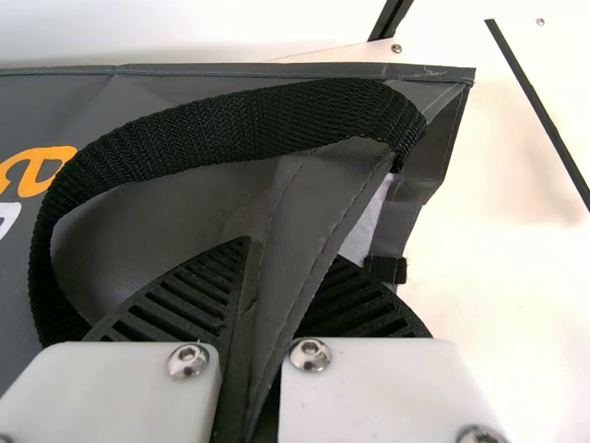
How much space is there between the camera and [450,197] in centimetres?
42.8

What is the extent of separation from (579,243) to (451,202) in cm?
17.7

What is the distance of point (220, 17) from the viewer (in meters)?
0.345

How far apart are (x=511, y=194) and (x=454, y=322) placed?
0.182 metres

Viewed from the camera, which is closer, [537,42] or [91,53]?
[91,53]

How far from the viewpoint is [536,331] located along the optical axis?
0.402 metres

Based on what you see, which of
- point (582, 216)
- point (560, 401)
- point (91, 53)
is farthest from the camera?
point (582, 216)

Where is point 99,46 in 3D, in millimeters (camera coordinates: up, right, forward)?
(155, -180, 326)

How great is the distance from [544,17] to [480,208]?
0.346 metres

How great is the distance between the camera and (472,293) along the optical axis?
1.315ft

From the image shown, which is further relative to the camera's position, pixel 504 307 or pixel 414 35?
pixel 414 35

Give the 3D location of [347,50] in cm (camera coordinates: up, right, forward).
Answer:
(21.0, 6.6, 45.4)

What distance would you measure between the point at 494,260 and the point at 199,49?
40.4 centimetres

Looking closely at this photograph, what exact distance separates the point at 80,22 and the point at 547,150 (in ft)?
1.801

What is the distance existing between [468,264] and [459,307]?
0.051m

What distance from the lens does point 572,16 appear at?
21.62 inches

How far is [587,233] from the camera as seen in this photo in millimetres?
450

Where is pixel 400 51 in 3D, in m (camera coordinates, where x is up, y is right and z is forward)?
(0.216, 0.139, 0.470)

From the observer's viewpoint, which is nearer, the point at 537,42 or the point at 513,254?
the point at 513,254

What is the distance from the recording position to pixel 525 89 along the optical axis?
0.494 m

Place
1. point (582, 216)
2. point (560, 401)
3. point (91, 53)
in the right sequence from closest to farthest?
point (91, 53) < point (560, 401) < point (582, 216)

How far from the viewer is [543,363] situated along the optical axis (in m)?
0.393

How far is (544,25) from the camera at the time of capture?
21.04 inches
